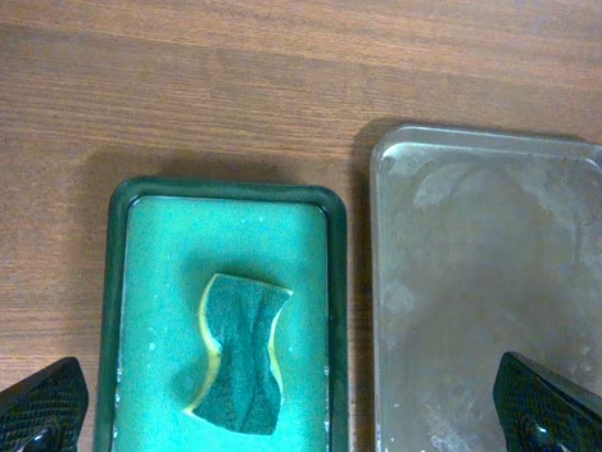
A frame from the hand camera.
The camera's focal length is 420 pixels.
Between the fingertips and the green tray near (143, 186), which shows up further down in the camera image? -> the fingertips
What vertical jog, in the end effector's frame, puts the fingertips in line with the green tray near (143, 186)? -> 4.4 cm down
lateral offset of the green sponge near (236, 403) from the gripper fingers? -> 4.3 cm left
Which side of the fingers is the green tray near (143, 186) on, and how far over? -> 12.4 cm left
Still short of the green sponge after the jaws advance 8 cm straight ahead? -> yep
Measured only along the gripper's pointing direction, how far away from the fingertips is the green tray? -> 25.2 cm
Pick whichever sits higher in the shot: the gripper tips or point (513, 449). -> the gripper tips
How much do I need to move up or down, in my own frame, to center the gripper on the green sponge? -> 18.5 cm down
